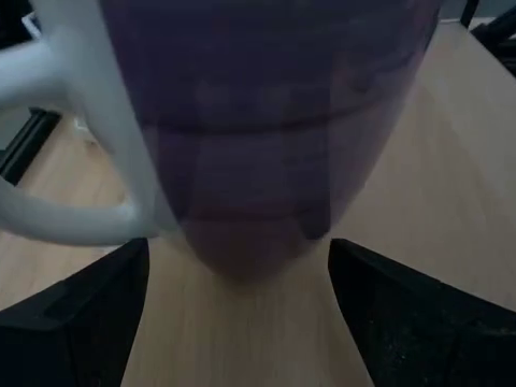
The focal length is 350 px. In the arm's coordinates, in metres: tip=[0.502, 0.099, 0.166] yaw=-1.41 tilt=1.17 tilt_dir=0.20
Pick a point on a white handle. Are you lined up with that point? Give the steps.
White handle: at (12, 80)
Where the gripper would land if lowered straight down: (248, 285)
Error right in the image ~ -0.045 m
Error up in the image ~ 0.003 m
Image right, in the arm's axes = (cos(yaw), sin(yaw)) = (cos(-1.41), sin(-1.41)) = (0.160, -0.987)
Image up, in the arm's axes = (-sin(yaw), cos(yaw)) = (0.987, 0.160)
Move = error right * image right + error up * image up = -0.045 * (0.160, -0.987) + 0.003 * (0.987, 0.160) = (-0.004, 0.045) m
Target = tip + move = (0.502, 0.099) + (-0.004, 0.045) = (0.498, 0.144) m
Distance to move = sqrt((-0.004)**2 + 0.045**2) = 0.045 m
Lined up (within 0.02 m)? 0.045 >= 0.02, so no
